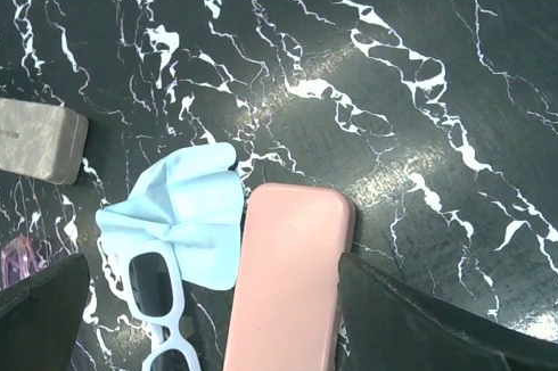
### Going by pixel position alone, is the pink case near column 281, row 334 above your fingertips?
No

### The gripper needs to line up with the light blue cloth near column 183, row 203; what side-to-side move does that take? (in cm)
Left by 2.4 cm

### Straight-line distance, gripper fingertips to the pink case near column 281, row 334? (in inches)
6.3 in

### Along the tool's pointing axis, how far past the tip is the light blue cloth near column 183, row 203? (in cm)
15.1 cm

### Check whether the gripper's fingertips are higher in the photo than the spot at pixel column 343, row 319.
Yes

